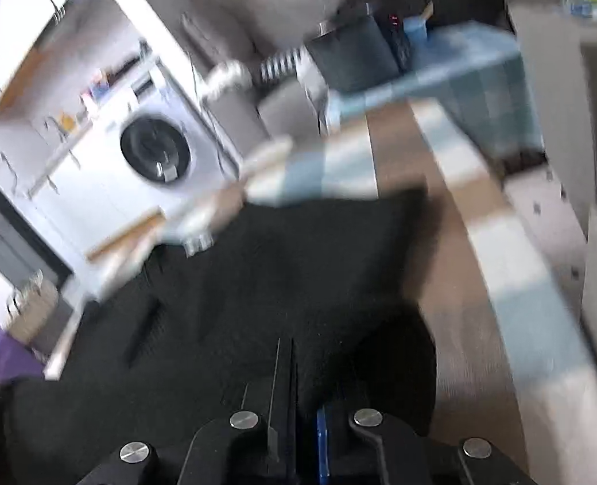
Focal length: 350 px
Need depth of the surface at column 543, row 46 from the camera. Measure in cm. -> Maybe 41.5 cm.
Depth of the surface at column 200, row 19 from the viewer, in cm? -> The depth is 167.1 cm.
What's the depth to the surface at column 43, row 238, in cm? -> 256.5 cm.
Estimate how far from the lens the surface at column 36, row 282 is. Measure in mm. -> It's 1397 mm away.
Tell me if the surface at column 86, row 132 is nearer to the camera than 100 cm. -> nope
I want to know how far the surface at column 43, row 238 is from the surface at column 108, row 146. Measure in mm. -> Just about 1278 mm.
